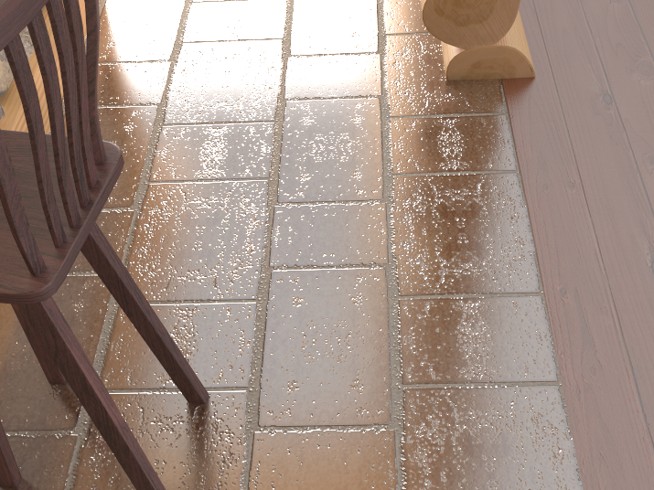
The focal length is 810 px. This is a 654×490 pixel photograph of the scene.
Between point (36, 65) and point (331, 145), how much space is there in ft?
3.54

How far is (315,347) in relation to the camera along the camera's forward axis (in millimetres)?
2240

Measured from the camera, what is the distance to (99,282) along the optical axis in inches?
96.6

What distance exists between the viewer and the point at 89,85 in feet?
4.56

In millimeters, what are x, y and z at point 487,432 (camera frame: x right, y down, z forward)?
(406, 474, 2029)

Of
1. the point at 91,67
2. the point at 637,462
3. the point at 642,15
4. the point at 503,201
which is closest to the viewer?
the point at 91,67

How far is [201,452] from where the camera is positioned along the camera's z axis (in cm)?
204

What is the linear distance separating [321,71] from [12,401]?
164cm

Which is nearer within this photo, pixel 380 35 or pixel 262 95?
pixel 262 95

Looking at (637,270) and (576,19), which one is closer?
(637,270)

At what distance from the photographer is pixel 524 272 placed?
7.78ft

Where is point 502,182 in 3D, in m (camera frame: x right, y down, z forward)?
(0.57, -0.20, 2.63)

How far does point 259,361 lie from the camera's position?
222 cm

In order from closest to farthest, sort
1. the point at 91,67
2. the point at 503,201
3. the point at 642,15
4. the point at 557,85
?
the point at 91,67 → the point at 503,201 → the point at 557,85 → the point at 642,15

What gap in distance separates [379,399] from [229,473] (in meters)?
0.43

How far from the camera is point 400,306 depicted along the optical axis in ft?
7.60

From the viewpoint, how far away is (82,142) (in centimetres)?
138

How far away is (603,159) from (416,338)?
0.97 m

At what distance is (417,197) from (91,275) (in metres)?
1.04

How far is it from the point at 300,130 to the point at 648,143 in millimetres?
1187

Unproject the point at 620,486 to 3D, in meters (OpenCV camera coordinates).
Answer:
(0.70, 0.58, 1.91)

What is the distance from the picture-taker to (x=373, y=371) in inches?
85.6

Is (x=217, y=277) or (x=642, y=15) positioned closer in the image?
(x=217, y=277)
